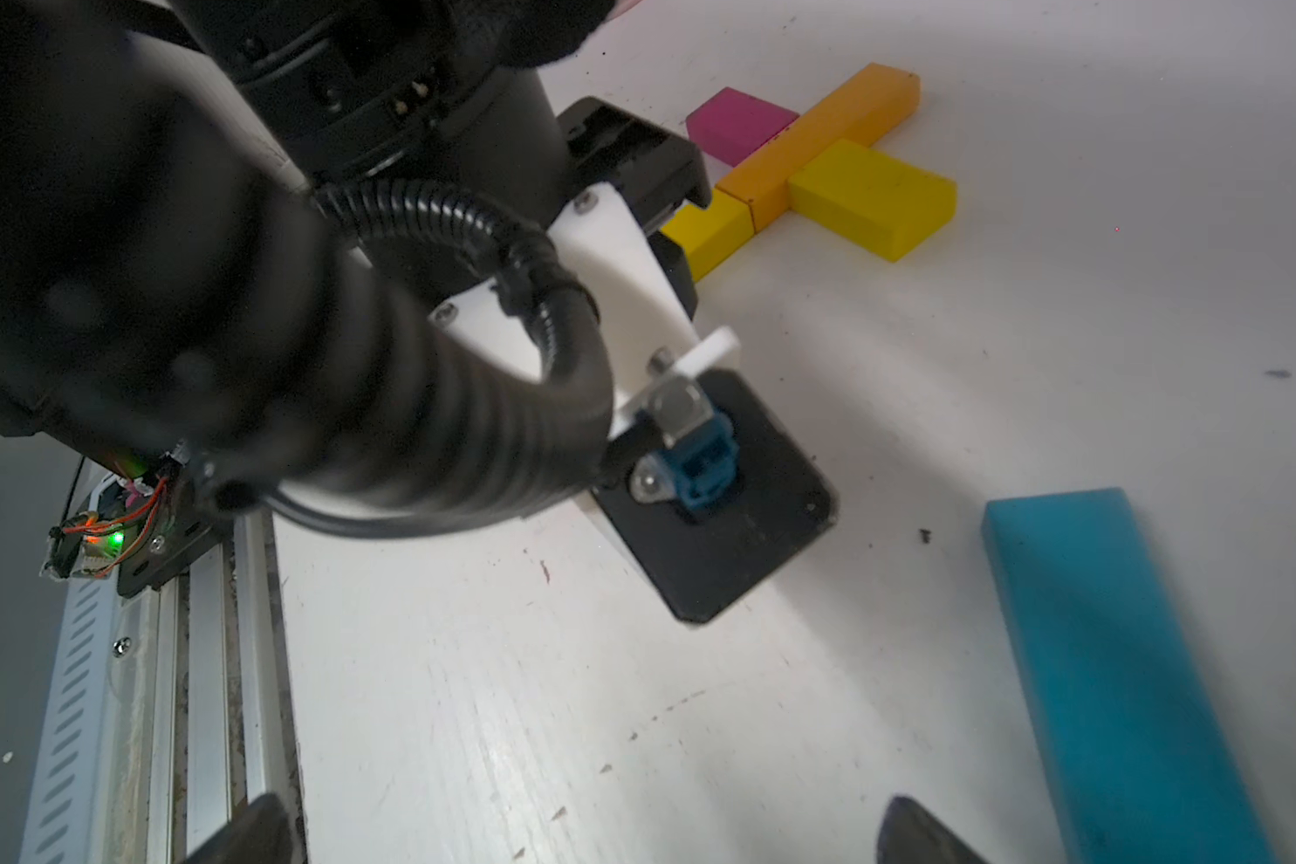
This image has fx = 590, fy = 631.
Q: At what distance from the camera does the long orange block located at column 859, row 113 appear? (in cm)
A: About 26.0 cm from the camera.
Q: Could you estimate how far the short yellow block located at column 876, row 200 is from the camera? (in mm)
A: Around 231 mm.
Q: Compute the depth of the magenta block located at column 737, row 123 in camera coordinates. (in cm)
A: It's 29.8 cm away.
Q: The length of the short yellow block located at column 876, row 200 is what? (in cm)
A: 6.1 cm.
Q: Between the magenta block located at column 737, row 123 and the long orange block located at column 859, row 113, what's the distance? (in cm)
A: It comes to 6.1 cm.
